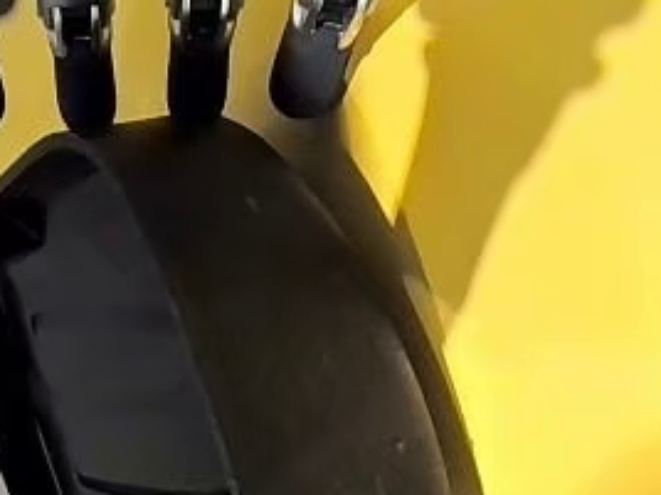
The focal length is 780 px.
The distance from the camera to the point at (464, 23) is 14.3 centimeters.
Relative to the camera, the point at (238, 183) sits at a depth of 14.5 centimeters.
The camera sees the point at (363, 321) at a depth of 14.3 centimeters.
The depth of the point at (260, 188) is 14.6 centimeters.
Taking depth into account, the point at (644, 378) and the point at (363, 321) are 4.3 centimeters apart.
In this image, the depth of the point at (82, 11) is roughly 13.5 centimeters.
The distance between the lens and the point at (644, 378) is 14.1 centimeters.
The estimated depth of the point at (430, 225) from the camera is 15.8 centimeters.
